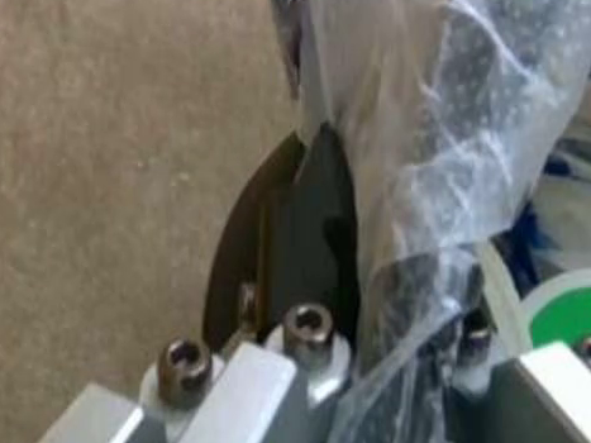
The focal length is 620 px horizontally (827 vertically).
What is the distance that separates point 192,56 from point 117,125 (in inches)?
3.18

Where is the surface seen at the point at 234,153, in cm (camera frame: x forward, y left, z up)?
(50.1, 5.0, 4.2)

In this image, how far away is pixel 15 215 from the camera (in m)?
0.44

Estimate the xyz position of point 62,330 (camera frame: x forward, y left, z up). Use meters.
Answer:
(0.429, 0.163, -0.057)

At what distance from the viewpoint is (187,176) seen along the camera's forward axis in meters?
0.48

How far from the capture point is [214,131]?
50.2 cm

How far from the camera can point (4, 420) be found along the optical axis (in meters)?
0.41

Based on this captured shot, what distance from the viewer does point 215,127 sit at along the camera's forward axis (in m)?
0.50

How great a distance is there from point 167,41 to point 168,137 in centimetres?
6.9

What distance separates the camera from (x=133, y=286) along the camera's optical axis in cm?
45.0

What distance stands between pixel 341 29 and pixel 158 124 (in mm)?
382

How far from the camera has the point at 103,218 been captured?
458 millimetres

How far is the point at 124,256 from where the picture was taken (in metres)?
0.45

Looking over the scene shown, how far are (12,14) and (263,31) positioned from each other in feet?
0.68
